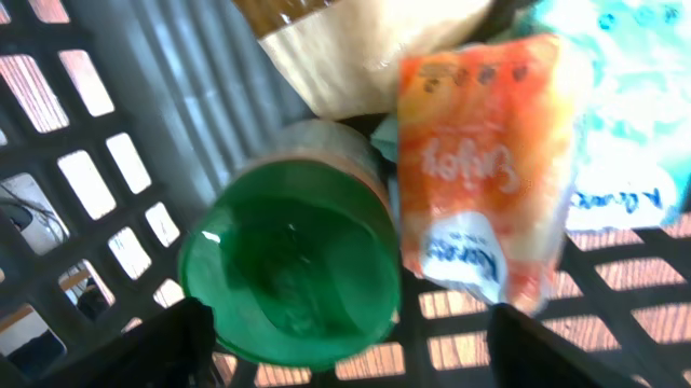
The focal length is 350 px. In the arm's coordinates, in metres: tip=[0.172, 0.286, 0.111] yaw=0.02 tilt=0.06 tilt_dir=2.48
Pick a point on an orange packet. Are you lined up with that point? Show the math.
Orange packet: pixel (492, 97)
Where the gripper would land: (345, 300)
Error right in the image ≈ 0.038 m
Error up in the image ≈ 0.056 m
Image right, in the arm's axes = (cos(yaw), sin(yaw)) = (cos(0.02), sin(0.02)) = (1.000, 0.020)
Image up, in the arm's axes = (-sin(yaw), cos(yaw)) = (-0.020, 1.000)
Move = error right × image right + error up × image up = 0.038 × (1.000, 0.020) + 0.056 × (-0.020, 1.000) = (0.037, 0.057) m
Goal = tip + move = (0.172, 0.286) + (0.037, 0.057) = (0.209, 0.343) m
Length of the move = √(0.037² + 0.057²) = 0.068 m
Lined up (within 0.02 m)? 0.068 ≥ 0.02, so no
